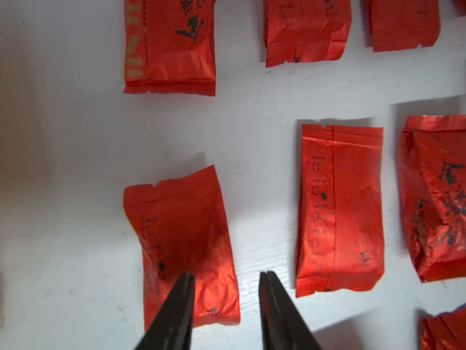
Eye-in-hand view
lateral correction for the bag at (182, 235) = left
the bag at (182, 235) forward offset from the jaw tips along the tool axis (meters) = 0.028
